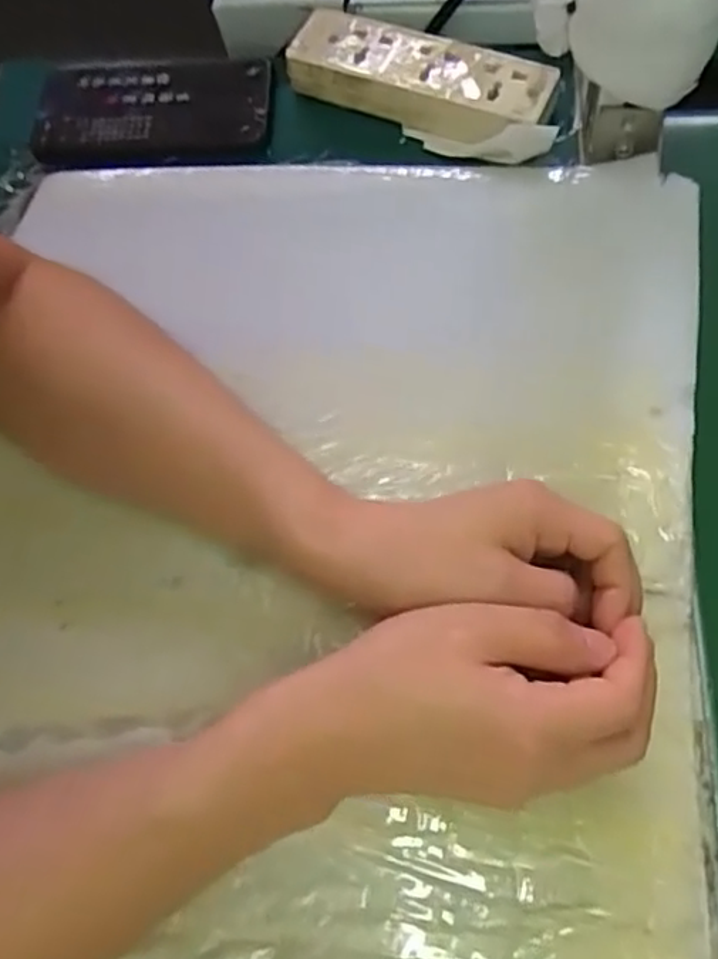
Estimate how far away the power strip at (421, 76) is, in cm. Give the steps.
Endpoints: (288, 46), (546, 115)
True size ≈ 17.2 cm
Size in pixels = √((546 − 288)² + (115 − 46)²) = 267 px
Focal length ≈ 820 px
Depth = focal length × true size / size in pixels = 820 × 17.2 / 267 = 52.8 cm
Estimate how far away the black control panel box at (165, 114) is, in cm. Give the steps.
Endpoints: (35, 120), (269, 108)
True size ≈ 15.9 cm
Size in pixels = √((269 − 35)² + (120 − 108)²) = 234 px
Depth = focal length × true size / size in pixels = 820 × 15.9 / 234 = 55.7 cm
